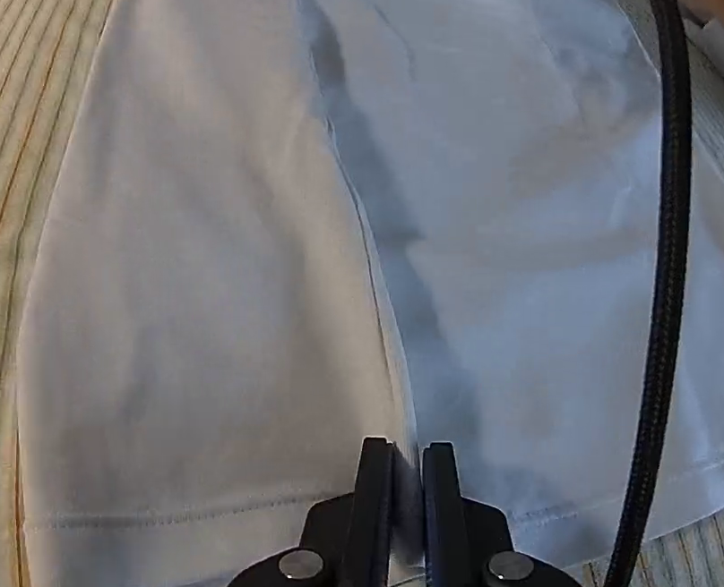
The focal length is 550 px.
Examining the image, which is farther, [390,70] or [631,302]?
[390,70]

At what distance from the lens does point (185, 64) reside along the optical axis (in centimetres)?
17.4

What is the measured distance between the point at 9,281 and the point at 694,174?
0.949 feet

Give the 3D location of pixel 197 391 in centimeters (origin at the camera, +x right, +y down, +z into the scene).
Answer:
(-3.8, 2.2, 12.1)

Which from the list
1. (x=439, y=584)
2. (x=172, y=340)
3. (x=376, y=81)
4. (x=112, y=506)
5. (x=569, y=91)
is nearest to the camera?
(x=439, y=584)

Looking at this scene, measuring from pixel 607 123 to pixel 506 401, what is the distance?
0.522ft

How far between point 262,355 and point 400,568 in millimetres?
58

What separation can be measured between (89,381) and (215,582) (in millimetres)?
52

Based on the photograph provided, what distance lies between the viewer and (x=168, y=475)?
4.36 inches

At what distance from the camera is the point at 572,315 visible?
16.3cm

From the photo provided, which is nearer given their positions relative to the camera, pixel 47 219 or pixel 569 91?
pixel 47 219

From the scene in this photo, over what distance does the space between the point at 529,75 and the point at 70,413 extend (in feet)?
0.74

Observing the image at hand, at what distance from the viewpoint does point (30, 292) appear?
0.399ft

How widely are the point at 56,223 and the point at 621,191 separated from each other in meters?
0.20

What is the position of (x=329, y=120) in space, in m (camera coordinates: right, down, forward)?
(-0.011, -0.056, 0.172)

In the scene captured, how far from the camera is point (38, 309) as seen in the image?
0.391 ft

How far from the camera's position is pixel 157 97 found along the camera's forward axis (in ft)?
0.54

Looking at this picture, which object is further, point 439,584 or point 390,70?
point 390,70

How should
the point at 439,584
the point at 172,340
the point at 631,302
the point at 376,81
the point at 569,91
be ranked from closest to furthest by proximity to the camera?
the point at 439,584, the point at 172,340, the point at 631,302, the point at 376,81, the point at 569,91

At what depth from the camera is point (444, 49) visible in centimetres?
22.4

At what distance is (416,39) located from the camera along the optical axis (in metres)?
0.22

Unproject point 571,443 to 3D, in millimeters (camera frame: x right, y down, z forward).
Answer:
(57, 41, 140)

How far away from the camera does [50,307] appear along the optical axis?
120 millimetres
